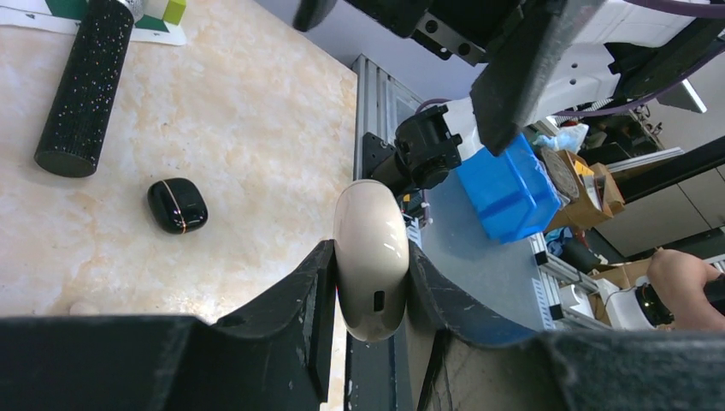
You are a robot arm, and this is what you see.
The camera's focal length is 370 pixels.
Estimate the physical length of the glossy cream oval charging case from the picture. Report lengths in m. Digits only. 0.053
